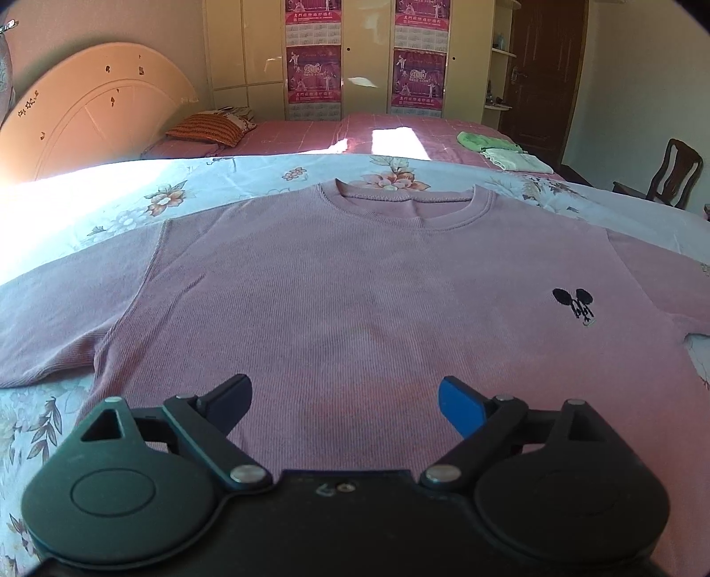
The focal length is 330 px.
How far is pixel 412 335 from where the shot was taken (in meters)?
0.210

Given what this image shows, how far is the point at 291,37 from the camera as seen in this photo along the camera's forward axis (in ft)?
5.618

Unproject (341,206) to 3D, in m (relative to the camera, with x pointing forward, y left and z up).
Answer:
(0.329, 0.006, 0.097)

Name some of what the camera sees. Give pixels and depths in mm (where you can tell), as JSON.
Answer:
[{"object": "striped pillow", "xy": [208, 129], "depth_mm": 1381}, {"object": "pink sweater", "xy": [355, 302], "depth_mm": 231}, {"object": "floral sheet", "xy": [111, 208], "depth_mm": 355}, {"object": "pale headboard", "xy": [89, 116]}, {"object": "wooden chair", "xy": [669, 177]}, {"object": "dark door", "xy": [546, 71], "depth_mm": 2061}]

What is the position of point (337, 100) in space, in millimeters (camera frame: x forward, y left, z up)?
(2065, 70, 1447)

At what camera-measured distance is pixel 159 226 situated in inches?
11.90

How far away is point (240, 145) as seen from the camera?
145.2 cm

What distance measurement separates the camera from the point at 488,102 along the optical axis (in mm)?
2154

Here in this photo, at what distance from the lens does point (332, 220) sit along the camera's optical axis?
30.9cm

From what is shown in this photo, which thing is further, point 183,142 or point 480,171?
point 183,142

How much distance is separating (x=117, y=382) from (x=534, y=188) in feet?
1.685

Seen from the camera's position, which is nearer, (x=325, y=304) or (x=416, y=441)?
(x=416, y=441)

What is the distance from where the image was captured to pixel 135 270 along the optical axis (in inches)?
10.08

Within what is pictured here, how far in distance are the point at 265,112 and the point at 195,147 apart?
3.396 ft

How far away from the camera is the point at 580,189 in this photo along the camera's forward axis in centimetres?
41.6

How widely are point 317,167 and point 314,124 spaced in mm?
1516

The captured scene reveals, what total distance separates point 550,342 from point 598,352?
46 mm

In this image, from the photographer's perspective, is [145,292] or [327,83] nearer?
[145,292]
